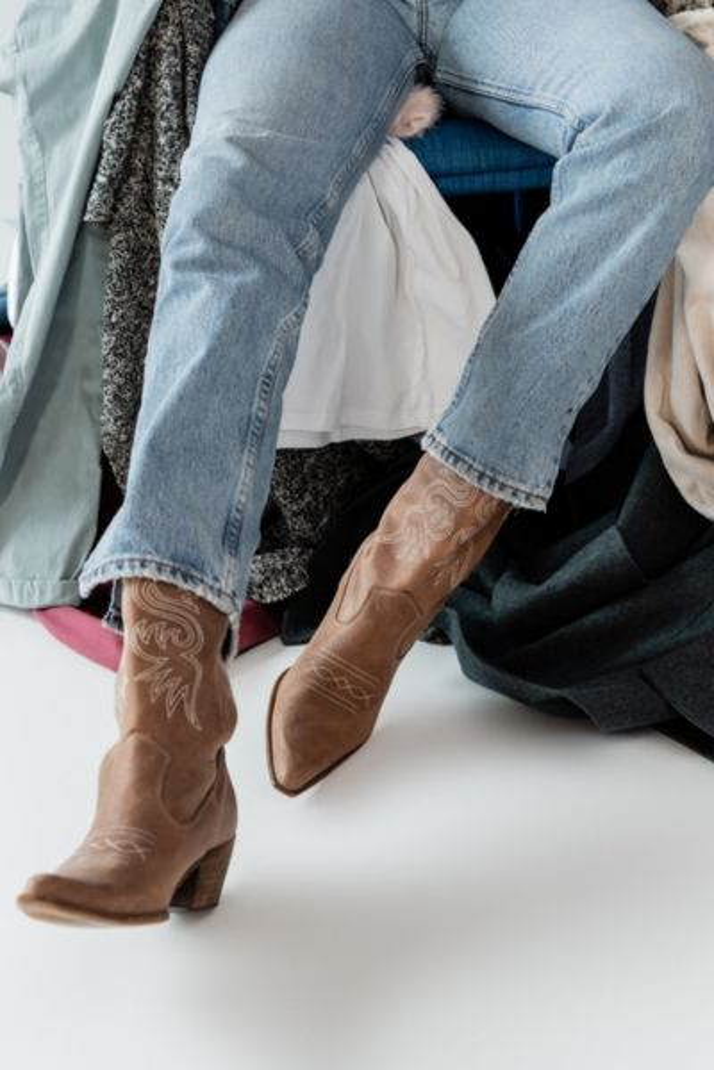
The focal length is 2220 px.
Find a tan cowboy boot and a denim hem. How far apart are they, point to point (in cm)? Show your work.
Tan cowboy boot: pixel (157, 774), depth ≈ 201.7 cm
Denim hem: pixel (166, 576), depth ≈ 207.6 cm
Gap in the image plane ≈ 17.9 cm
Depth gap = 207.6 − 201.7 = 5.9 cm
Straight-line distance = √(gap in the image plane² + depth gap²) = √(17.9² + 5.9²) = 18.8 cm
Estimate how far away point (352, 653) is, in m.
2.283
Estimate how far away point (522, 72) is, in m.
2.466
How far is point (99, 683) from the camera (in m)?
2.565
